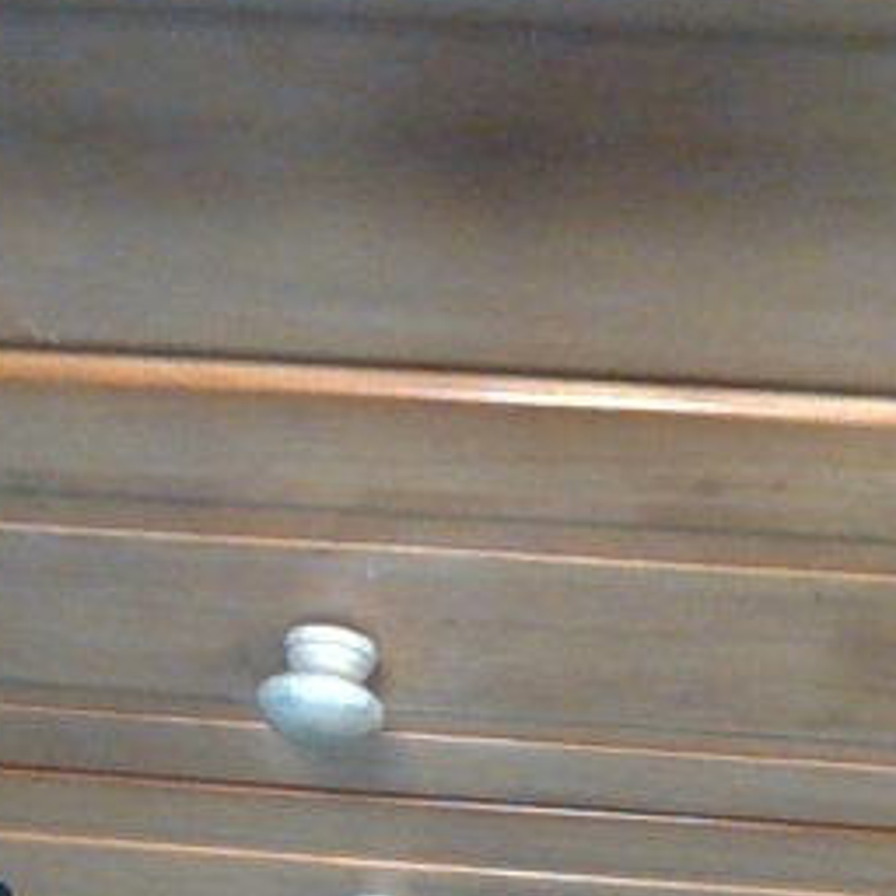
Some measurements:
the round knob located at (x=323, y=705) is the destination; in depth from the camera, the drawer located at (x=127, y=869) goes closer
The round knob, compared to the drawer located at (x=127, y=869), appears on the right side in the image.
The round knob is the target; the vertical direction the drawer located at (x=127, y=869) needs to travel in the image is up.
